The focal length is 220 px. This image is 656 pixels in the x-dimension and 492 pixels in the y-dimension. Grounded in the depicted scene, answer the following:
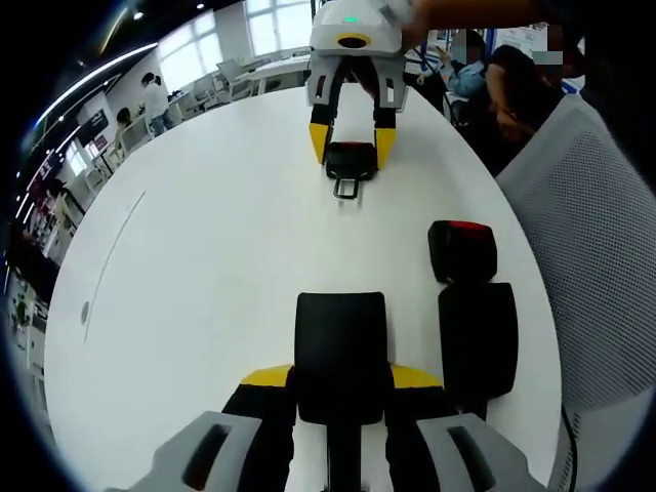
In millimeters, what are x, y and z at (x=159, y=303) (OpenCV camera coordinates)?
(-172, 41, 156)

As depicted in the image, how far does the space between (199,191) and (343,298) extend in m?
0.24

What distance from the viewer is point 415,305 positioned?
0.15 metres

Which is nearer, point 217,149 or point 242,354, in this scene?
point 242,354

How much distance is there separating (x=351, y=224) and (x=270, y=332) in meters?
0.11

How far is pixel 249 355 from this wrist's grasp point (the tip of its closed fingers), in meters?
0.07

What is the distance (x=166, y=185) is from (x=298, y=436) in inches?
14.86

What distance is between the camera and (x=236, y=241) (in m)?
0.18

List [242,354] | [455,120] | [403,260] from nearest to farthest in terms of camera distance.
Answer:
[242,354] → [403,260] → [455,120]

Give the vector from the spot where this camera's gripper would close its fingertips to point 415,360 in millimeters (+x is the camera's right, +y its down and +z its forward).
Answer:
(47, 7, 12)

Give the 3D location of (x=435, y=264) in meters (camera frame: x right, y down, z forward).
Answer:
(0.070, 0.002, 0.147)

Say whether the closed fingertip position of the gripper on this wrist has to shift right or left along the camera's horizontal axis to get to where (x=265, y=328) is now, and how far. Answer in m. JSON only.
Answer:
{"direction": "left", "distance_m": 0.055}

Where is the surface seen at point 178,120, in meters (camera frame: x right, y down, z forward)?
(-1.991, -1.762, 1.742)

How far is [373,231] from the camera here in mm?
180

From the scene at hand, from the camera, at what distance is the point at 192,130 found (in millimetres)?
381

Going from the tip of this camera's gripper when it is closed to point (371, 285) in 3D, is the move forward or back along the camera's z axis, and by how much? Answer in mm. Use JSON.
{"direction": "forward", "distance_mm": 40}

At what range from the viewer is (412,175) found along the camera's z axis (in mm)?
215

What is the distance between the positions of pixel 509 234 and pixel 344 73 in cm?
24.6

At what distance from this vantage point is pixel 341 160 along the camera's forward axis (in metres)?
0.20

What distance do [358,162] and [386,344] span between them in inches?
6.82

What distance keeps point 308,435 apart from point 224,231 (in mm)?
188

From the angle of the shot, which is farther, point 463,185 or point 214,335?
point 463,185

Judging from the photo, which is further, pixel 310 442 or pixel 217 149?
pixel 217 149

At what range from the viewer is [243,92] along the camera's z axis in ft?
4.24

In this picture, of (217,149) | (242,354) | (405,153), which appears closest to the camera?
(242,354)

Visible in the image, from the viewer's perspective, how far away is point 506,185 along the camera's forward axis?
0.21 meters

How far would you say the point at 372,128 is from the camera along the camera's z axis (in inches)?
10.85
